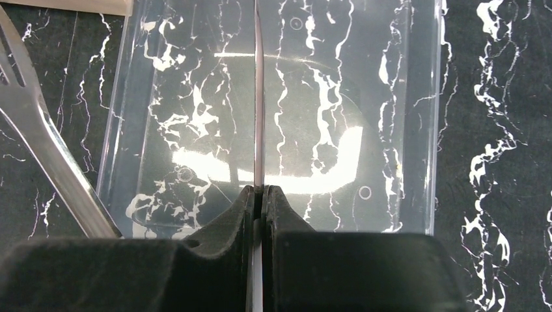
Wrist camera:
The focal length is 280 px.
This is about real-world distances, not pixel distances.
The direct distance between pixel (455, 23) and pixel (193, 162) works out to 10.6 in.
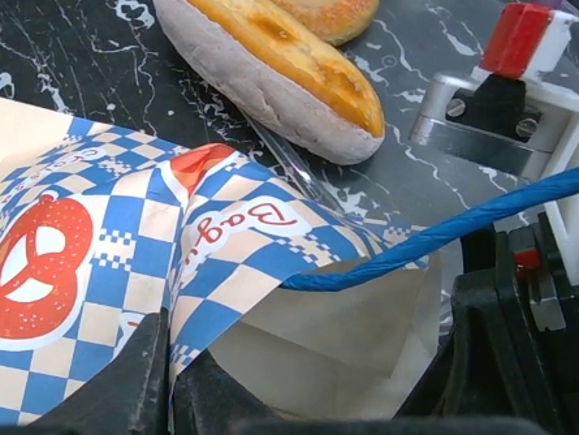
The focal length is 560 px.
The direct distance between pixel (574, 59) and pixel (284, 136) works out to 8.9 in.
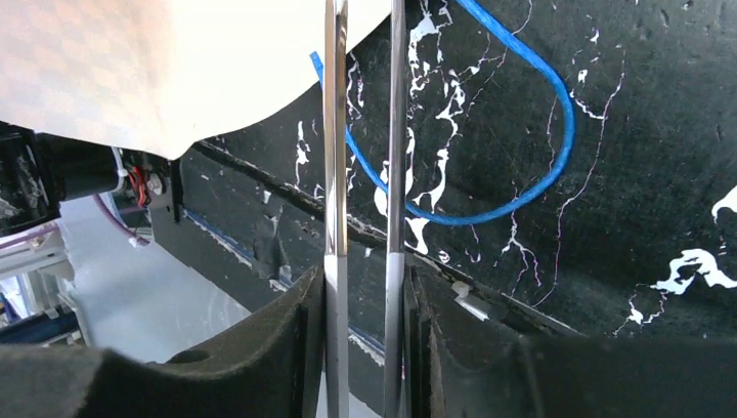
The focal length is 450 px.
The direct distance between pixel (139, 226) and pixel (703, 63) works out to 19.2 in.
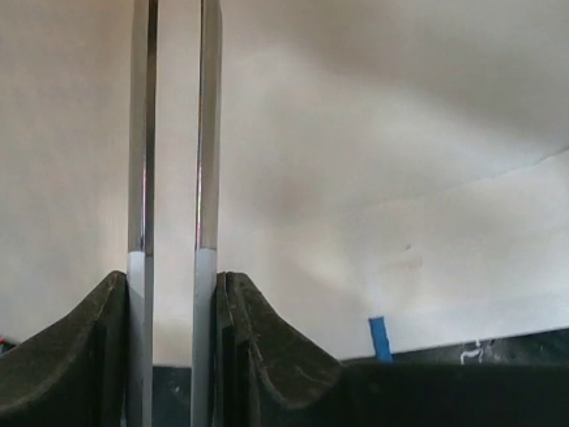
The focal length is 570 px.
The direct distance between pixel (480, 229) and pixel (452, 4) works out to 3.6 in.
